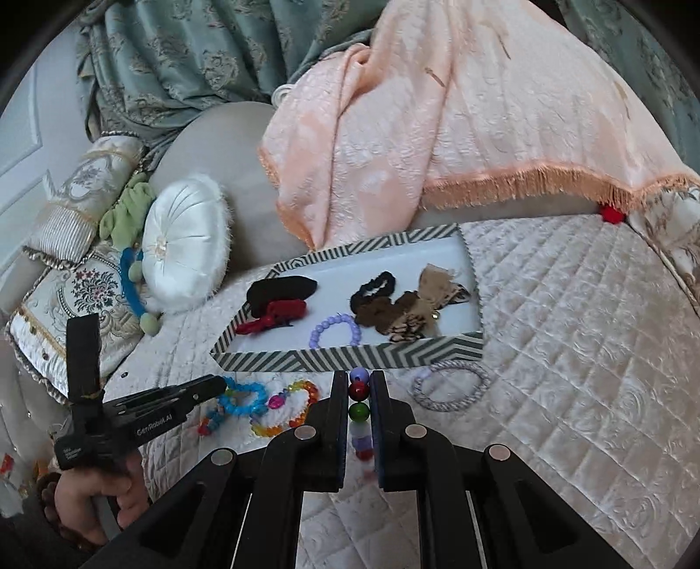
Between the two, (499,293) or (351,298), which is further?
(351,298)

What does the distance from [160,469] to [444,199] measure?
494mm

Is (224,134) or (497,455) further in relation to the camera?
(224,134)

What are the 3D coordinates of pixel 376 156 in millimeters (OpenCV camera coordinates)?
(39, -240, 377)

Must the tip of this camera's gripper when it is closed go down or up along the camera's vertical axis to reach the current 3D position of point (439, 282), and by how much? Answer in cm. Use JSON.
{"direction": "up", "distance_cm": 6.2}

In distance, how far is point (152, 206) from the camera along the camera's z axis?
0.528 meters

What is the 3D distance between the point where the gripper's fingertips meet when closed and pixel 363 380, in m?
0.014

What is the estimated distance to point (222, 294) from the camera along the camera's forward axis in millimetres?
532

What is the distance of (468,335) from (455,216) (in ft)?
0.934

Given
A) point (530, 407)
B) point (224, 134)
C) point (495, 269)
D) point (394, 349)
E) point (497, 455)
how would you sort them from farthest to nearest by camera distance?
point (224, 134) > point (495, 269) > point (394, 349) > point (530, 407) > point (497, 455)

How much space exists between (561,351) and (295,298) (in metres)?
0.311

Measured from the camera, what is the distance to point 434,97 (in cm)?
29.6

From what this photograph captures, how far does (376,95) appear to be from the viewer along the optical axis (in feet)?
1.137

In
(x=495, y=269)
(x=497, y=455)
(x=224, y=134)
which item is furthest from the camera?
(x=224, y=134)

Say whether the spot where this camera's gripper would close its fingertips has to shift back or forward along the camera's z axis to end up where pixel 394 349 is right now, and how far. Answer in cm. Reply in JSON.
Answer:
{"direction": "forward", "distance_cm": 7.5}

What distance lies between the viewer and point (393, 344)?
201 millimetres

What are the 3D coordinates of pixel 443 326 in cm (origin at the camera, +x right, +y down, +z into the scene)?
(8.3, 1.6, 23.5)

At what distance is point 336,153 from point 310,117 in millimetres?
92

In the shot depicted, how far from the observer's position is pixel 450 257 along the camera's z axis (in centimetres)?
31.8

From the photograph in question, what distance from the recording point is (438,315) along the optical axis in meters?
0.239

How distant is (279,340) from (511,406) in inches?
10.04

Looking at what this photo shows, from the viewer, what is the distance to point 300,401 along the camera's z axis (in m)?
0.228

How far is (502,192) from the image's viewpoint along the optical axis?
329mm

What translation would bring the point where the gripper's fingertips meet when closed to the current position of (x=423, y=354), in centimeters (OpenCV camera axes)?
(5.4, -0.1, 7.3)

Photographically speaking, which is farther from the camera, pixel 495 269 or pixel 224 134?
pixel 224 134

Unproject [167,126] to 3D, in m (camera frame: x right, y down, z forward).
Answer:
(-0.551, -0.545, 0.524)

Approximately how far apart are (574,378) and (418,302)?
14.8cm
